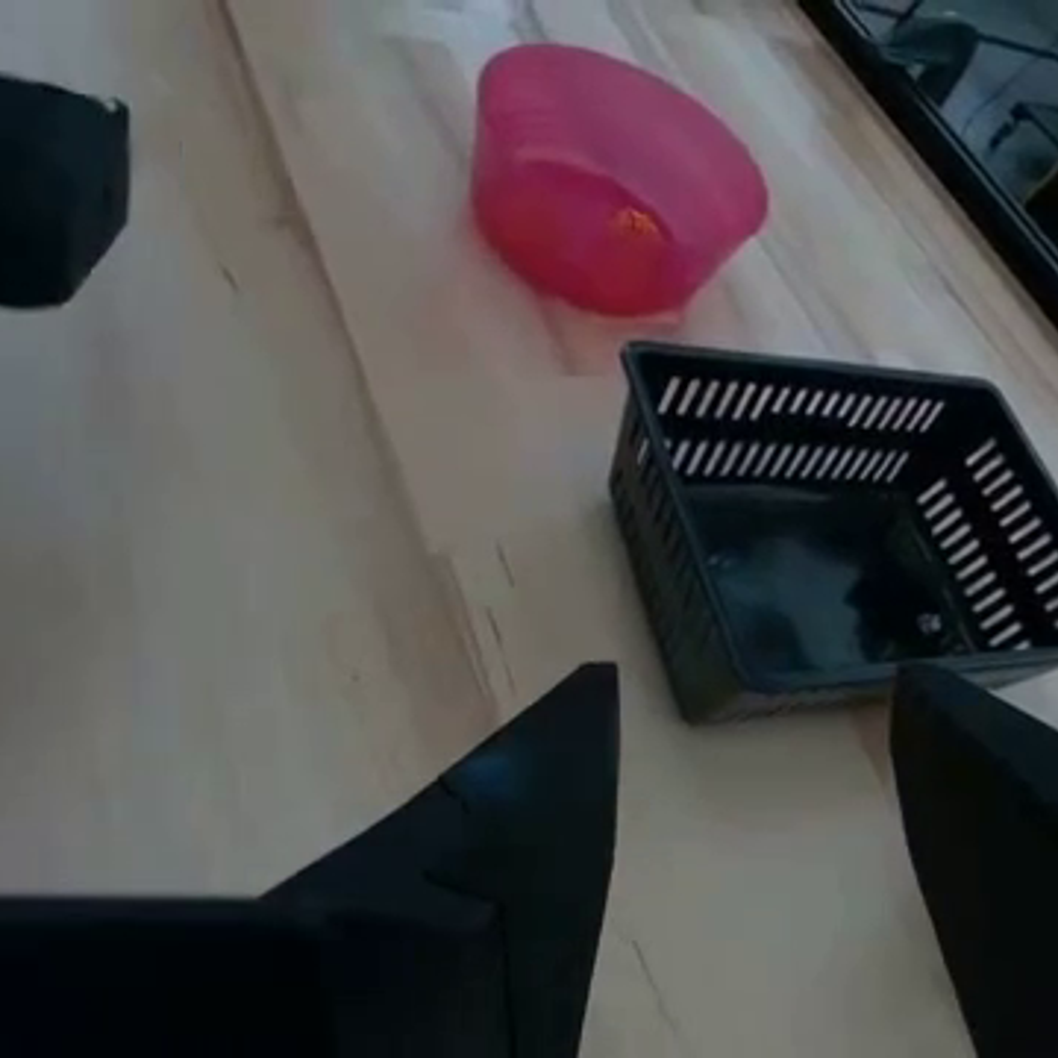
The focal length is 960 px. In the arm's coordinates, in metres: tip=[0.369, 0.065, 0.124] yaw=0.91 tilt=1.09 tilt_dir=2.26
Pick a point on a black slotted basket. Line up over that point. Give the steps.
Black slotted basket: at (856, 542)
Where the gripper would land: (458, 989)
Offset right in the image ≈ 0.123 m
Offset up in the image ≈ 0.163 m
Image right, in the arm's axes = (cos(yaw), sin(yaw)) = (cos(0.91), sin(0.91)) = (0.614, 0.790)
Image up, in the arm's axes = (-sin(yaw), cos(yaw)) = (-0.790, 0.614)
Move = offset right * image right + offset up * image up = 0.123 * (0.614, 0.790) + 0.163 * (-0.790, 0.614) = (-0.053, 0.197) m
Target = tip + move = (0.369, 0.065) + (-0.053, 0.197) = (0.316, 0.262) m
Distance to move = sqrt((-0.053)^2 + 0.197^2) = 0.204 m
Lined up before moving (within 0.02 m)? 0.204 >= 0.02, so no
